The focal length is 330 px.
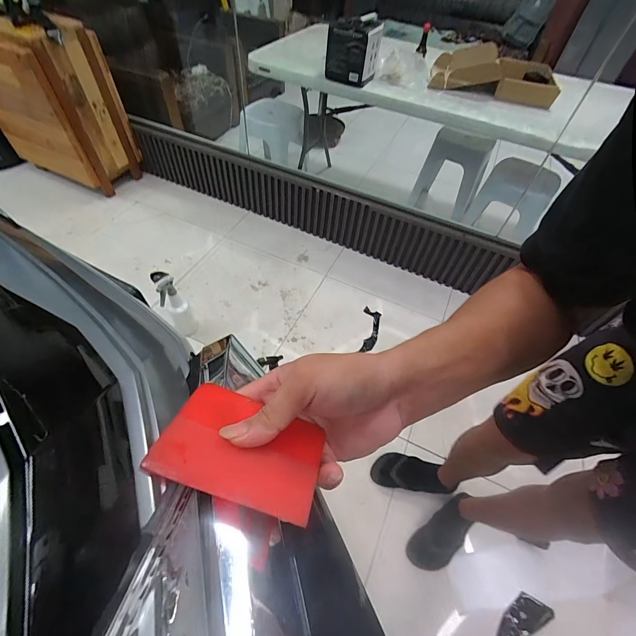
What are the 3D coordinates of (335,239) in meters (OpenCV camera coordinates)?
(0.093, -0.418, 1.725)

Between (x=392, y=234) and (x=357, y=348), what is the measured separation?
586mm

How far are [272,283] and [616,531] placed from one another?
1.34 m

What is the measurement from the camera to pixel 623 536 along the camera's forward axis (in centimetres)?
51.1

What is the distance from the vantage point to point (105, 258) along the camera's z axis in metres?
1.54

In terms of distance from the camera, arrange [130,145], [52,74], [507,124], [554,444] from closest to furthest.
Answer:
[554,444] < [507,124] < [52,74] < [130,145]

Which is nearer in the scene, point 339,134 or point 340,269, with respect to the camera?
point 340,269

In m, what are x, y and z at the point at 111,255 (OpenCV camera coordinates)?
(-0.984, -0.300, 1.550)

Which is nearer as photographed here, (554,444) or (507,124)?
(554,444)

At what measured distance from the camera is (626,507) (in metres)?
0.50

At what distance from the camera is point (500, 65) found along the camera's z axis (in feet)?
4.23

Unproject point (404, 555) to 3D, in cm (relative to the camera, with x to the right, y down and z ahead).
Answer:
(26.3, 72.3, 99.2)

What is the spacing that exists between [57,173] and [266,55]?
4.594 feet

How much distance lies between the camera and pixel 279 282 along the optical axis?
1551 mm

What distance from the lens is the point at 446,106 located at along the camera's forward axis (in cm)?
118.2

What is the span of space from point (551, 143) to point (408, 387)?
1.32m

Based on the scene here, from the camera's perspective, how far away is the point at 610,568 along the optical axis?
35.62 inches

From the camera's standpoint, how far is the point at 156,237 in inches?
65.85

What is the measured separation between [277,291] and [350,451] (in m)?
1.33

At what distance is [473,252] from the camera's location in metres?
1.43

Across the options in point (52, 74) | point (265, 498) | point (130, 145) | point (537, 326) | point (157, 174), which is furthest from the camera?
point (157, 174)

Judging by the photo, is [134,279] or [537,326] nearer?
[537,326]

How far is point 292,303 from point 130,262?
810 millimetres
